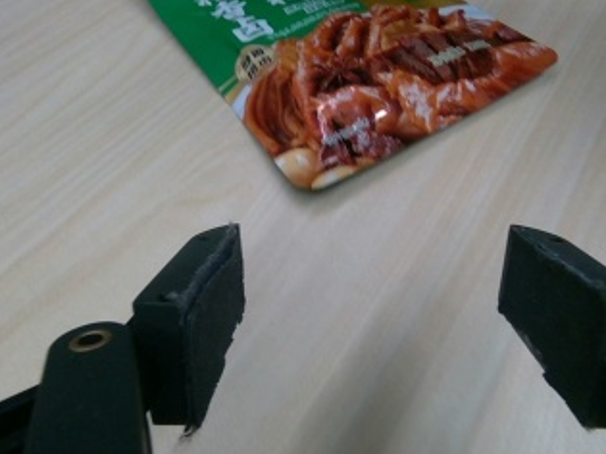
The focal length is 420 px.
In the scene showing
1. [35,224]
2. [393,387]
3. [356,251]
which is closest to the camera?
[393,387]

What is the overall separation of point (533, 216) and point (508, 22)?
0.468 feet

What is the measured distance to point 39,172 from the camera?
0.210 meters

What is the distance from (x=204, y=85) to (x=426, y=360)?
0.182 metres

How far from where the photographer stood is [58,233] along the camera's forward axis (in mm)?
189

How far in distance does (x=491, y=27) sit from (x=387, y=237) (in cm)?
15.3

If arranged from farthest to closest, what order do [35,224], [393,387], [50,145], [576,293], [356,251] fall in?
1. [50,145]
2. [35,224]
3. [356,251]
4. [393,387]
5. [576,293]

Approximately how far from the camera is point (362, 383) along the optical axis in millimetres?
142

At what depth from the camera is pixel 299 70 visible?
21.5cm

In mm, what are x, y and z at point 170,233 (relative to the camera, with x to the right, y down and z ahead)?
(-56, 3, 183)

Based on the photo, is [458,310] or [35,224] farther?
[35,224]

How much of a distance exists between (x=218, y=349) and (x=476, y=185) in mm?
142

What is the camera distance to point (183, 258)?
0.279 ft

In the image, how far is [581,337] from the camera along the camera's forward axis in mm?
71

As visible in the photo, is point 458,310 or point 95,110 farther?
point 95,110

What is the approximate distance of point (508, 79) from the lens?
0.208 metres

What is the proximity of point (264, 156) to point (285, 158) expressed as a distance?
0.61 inches

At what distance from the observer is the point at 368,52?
0.713 ft

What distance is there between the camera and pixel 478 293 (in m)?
0.155

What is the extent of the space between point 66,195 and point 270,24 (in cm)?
14.3

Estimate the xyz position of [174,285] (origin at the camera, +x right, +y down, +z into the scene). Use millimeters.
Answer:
(-22, 10, 75)

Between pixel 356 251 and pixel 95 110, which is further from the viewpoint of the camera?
pixel 95 110

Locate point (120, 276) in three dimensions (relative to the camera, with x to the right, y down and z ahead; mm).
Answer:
(-74, 20, 174)
